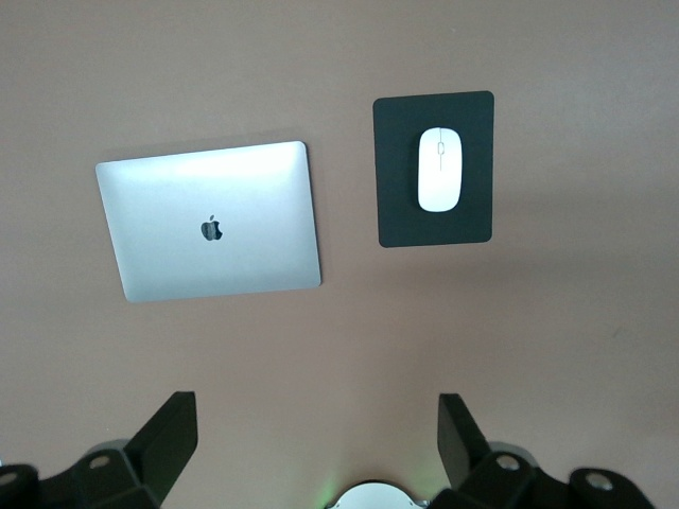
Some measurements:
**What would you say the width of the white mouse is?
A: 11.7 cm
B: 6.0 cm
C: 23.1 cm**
B: 6.0 cm

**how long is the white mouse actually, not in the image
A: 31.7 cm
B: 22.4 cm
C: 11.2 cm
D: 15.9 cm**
C: 11.2 cm

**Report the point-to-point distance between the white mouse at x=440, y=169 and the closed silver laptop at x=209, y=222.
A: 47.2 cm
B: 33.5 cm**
B: 33.5 cm

